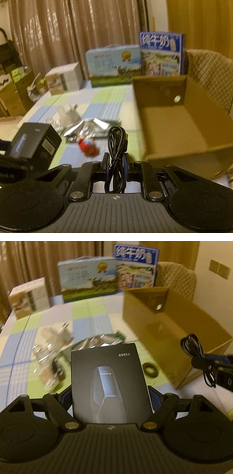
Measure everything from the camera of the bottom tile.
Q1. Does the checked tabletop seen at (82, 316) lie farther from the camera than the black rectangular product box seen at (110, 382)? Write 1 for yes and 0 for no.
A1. 1

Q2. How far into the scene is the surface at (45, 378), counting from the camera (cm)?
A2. 30.6 centimeters

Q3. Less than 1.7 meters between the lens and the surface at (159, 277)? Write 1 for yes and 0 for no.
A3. 1

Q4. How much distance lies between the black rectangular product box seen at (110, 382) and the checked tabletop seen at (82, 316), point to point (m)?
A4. 0.444 meters

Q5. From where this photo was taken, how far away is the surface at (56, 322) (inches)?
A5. 19.2 inches

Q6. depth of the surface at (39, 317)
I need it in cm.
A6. 50.9 centimeters

